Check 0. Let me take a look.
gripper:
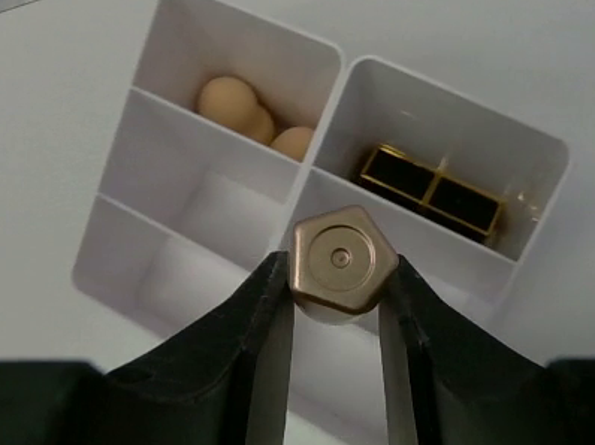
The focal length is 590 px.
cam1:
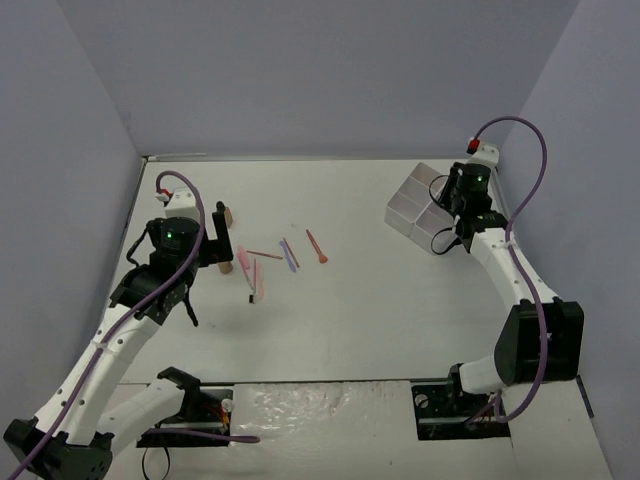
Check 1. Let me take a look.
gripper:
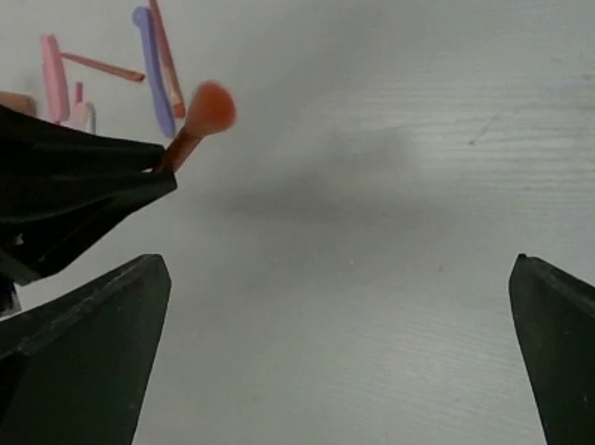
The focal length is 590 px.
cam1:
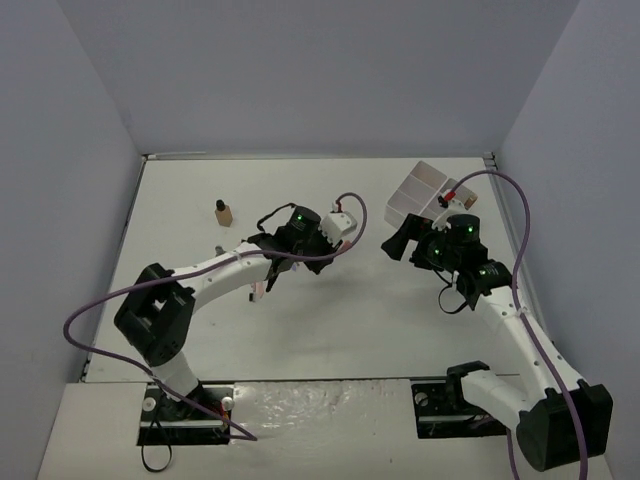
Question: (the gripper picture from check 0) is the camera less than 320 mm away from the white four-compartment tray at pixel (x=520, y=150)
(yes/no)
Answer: yes

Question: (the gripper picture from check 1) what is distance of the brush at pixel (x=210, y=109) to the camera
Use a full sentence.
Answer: The distance from the camera to the brush at pixel (x=210, y=109) is 274 mm.

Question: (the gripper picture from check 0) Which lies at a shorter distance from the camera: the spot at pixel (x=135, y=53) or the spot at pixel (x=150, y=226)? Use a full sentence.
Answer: Comparing the spot at pixel (x=135, y=53) and the spot at pixel (x=150, y=226), the smaller distance from the camera belongs to the spot at pixel (x=150, y=226).

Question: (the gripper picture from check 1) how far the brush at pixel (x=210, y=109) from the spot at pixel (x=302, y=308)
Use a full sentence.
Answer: The distance from the brush at pixel (x=210, y=109) to the spot at pixel (x=302, y=308) is 142 mm.

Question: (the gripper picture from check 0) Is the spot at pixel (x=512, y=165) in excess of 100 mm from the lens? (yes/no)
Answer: yes

